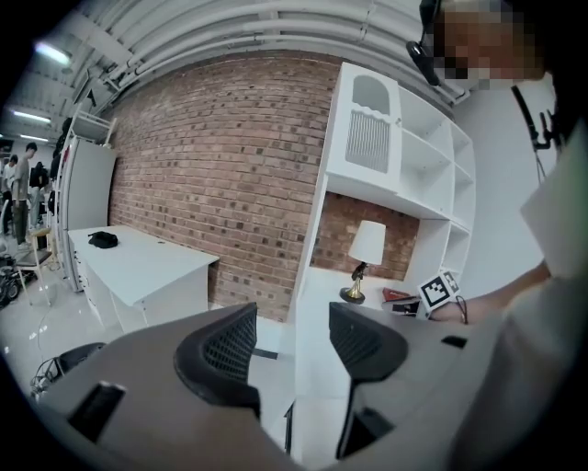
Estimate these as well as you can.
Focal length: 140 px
(1) Let me check the distance from the point at (x=218, y=166) to the point at (x=257, y=170).
(A) 45.6 cm
(B) 27.8 cm
Solution: B
(2) Say how far the point at (x=373, y=235) is from the point at (x=406, y=248).
(A) 53.2 cm
(B) 116.7 cm
Solution: A
(3) Quick one: the point at (x=257, y=170) or the point at (x=373, y=235), which is farther out from the camera?
(A) the point at (x=257, y=170)
(B) the point at (x=373, y=235)
Solution: A
(4) distance camera the point at (x=243, y=166)
(A) 48.7 cm
(B) 127.5 cm
(C) 78.8 cm
Solution: C
(5) Depth to the point at (x=218, y=166), please.
(A) 79.2 cm
(B) 124.6 cm
Solution: A
(6) Guess how far the point at (x=406, y=248) is from the lens.
(A) 81.8 cm
(B) 175.4 cm
Solution: A
(7) The point at (x=380, y=198) to the point at (x=299, y=124), how far?
(A) 14.1 cm
(B) 23.6 cm
(C) 39.6 cm
(D) 66.4 cm
Solution: D
